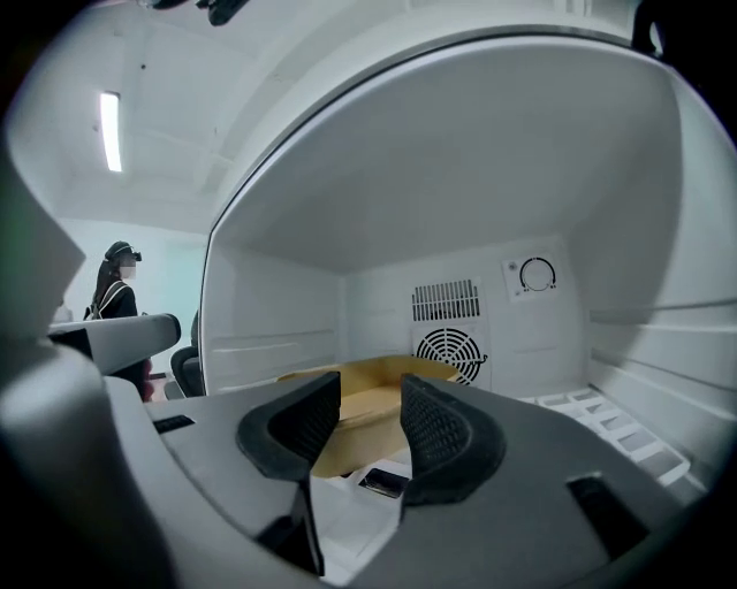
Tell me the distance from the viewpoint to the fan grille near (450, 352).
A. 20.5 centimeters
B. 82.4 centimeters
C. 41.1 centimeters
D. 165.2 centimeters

A

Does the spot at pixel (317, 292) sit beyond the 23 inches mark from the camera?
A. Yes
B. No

B

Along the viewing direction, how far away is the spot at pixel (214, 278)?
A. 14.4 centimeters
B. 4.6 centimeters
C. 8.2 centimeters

A

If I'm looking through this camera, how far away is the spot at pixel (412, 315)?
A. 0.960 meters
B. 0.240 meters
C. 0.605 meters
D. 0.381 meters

B

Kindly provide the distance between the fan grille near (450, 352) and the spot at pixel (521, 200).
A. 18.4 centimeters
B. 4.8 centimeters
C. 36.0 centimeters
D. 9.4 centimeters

A

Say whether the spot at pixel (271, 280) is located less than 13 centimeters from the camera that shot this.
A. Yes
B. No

B

